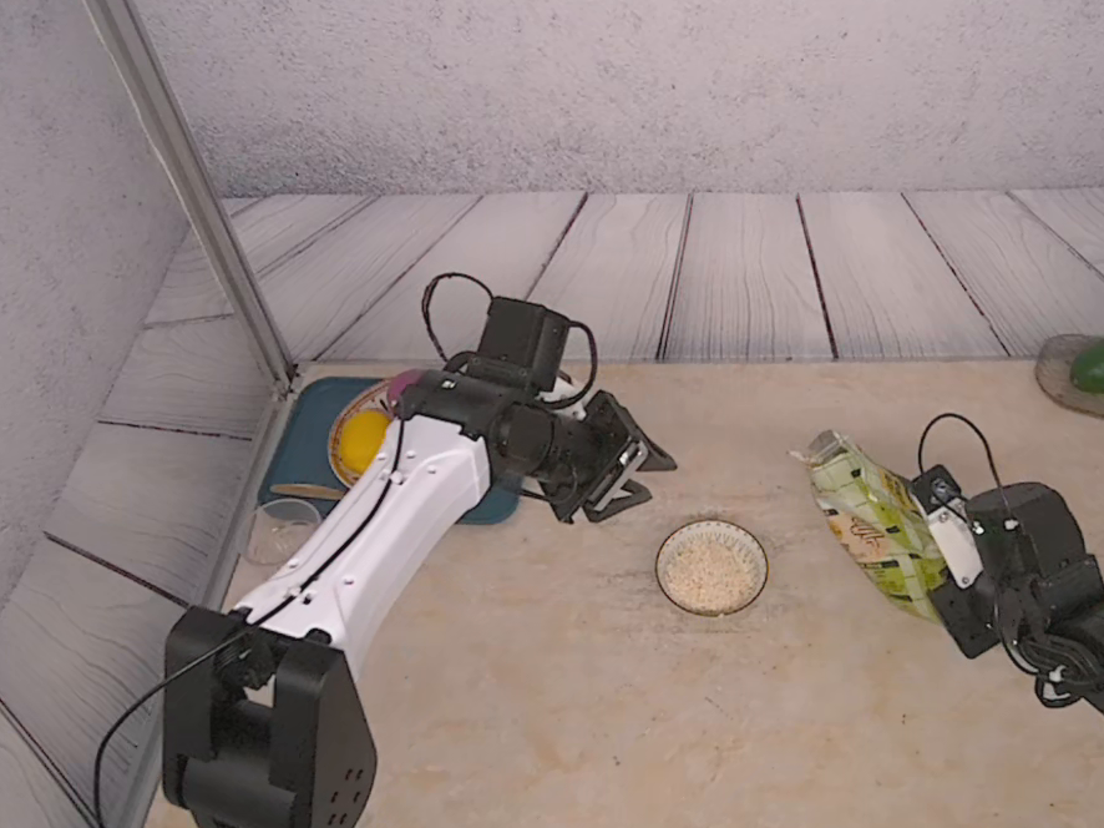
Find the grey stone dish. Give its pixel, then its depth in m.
(1053, 363), 1.220 m
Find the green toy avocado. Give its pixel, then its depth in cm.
(1100, 365), 117.1 cm
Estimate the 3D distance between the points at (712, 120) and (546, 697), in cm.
62.7
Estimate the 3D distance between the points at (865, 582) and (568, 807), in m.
0.352
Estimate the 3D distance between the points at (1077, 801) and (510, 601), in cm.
59.3
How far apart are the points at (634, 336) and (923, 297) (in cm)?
37.4
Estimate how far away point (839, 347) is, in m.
1.265
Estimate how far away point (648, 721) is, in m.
0.924
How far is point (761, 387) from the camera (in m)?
1.230
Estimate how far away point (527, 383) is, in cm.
68.8
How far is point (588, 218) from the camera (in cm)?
110.9
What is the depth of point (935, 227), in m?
1.114
